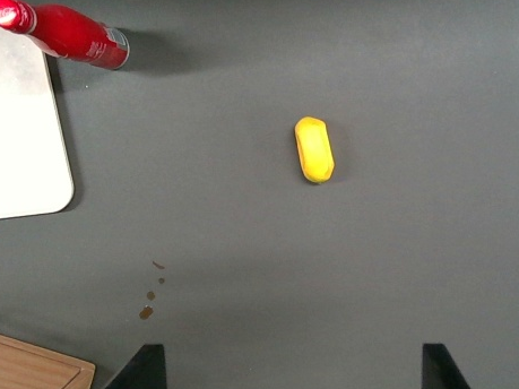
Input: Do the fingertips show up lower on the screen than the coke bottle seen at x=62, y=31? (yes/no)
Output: yes
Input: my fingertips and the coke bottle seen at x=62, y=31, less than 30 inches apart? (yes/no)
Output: yes
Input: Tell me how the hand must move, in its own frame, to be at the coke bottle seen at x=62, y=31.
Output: left: 9.4 inches; up: 7.3 inches; forward: 11.5 inches
